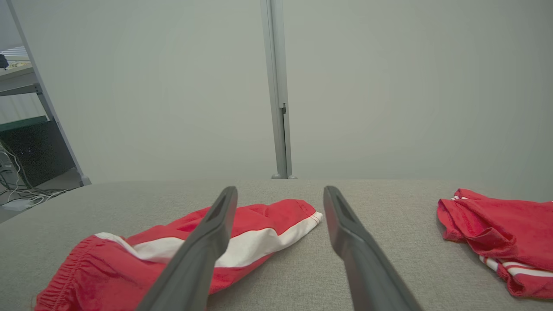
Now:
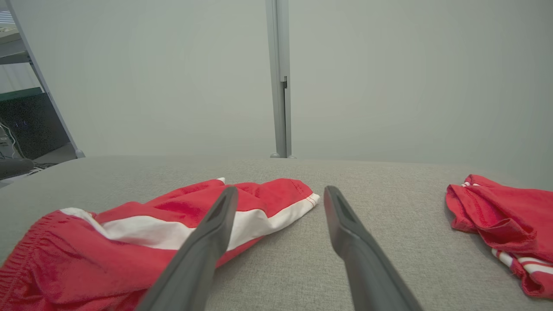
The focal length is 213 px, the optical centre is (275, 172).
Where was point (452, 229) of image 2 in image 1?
[444, 239]
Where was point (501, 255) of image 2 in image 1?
[487, 260]
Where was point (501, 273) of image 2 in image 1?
[489, 277]
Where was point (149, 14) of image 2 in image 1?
[157, 51]
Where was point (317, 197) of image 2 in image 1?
[320, 215]
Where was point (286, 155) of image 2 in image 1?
[287, 176]
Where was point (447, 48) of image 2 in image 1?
[431, 73]
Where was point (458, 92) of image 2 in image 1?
[444, 111]
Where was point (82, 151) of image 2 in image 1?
[88, 177]
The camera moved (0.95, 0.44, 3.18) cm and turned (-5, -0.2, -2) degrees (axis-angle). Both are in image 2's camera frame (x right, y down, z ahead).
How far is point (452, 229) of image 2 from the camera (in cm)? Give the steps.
Match in image 1: (444, 239)
Lens distortion: small
With the camera's turn undone = (444, 239) rotated by (5, 0.2, 2) degrees = (439, 225)
Shift in x = 439 - 452 = -13 px
Pixels from centre = 439 - 275 = 164 px
Depth = (focal length × move right - pixels from centre × move ahead) / shift = (213 × 0.95 - 164 × 3.18) / (-13) = (202.35 - 521.52) / (-13) = -319.17 / (-13) = 24.6 cm
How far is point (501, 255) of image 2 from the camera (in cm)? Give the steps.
Match in image 1: (487, 260)
Lens distortion: too large to triangulate
Depth by eye ≈ 19.3 cm
